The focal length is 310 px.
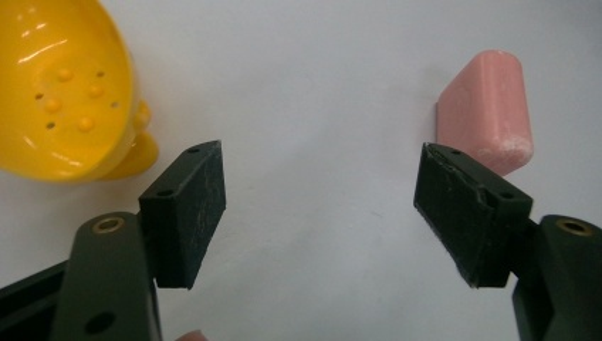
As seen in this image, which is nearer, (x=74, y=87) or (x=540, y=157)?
(x=74, y=87)

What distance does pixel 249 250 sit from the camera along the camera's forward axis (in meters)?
0.165

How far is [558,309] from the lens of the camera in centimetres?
5.3

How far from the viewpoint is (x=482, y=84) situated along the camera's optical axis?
0.177 metres

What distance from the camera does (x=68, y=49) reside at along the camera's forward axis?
0.558 feet

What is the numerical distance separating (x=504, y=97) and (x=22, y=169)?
236mm

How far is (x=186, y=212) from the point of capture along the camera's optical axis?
3.10 inches

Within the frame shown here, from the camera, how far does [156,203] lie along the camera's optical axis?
73 mm

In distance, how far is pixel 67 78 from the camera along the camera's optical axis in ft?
0.546

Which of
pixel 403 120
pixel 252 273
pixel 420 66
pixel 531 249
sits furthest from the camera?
pixel 420 66

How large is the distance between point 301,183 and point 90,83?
131mm

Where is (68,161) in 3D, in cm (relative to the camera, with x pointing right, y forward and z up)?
(-11.2, 14.7, 0.4)

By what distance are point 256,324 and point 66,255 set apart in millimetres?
100

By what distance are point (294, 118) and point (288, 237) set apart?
80 millimetres

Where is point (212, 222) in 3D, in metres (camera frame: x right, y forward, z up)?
(-0.027, 0.097, -0.017)

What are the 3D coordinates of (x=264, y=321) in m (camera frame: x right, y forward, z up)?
(-0.017, 0.151, -0.075)

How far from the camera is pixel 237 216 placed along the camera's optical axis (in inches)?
6.78

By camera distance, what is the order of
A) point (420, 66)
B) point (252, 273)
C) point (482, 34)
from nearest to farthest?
point (252, 273), point (420, 66), point (482, 34)

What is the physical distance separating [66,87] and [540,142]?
1.034ft

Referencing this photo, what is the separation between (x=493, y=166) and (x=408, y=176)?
1.96 inches

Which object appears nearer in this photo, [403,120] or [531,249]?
[531,249]

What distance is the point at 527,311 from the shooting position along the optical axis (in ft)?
0.215

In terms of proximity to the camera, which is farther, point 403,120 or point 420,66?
point 420,66
